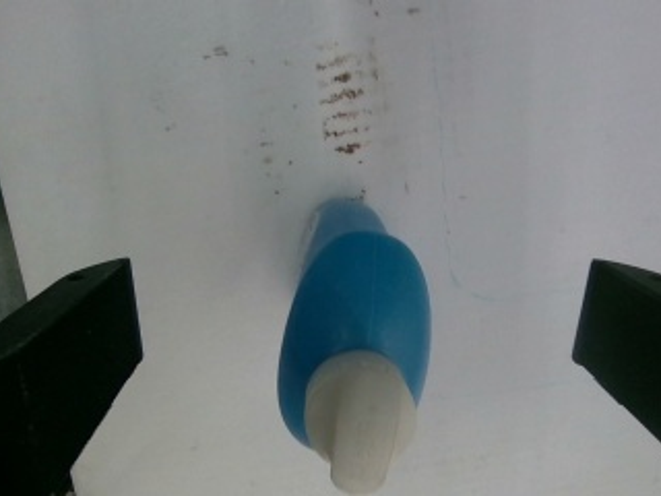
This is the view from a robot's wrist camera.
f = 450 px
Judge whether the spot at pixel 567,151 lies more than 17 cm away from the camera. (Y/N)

Y

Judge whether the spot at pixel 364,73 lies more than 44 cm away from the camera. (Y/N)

N

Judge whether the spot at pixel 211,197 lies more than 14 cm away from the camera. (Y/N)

Y

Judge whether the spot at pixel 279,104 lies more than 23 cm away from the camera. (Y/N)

Y

